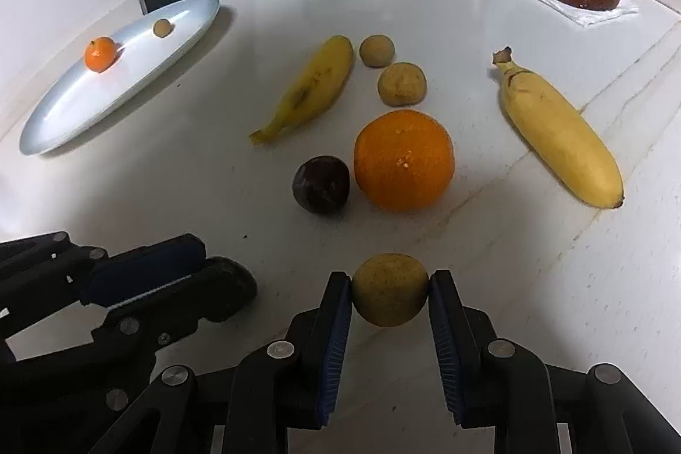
> If this were one lens of a stereo pair, which would show the smaller disparity between left and right images: the banana @ (537,108) or the yellow-green fruit @ (391,284)?
the banana
> The banana @ (537,108) would fall on which page of a book spread, right or left, if the image is printed mirrored?
left
> Going sideways from the left border of the picture to the orange @ (405,158), would the path cross the banana @ (537,108)'s horizontal position?
no
> A list sorted from nearest to farthest from the camera puts the yellow-green fruit @ (391,284) before the banana @ (537,108). Is that order wrong or correct?
correct
> Turn the image upside down: which of the yellow-green fruit @ (391,284) or the orange @ (405,158) would now appear higher?
the yellow-green fruit
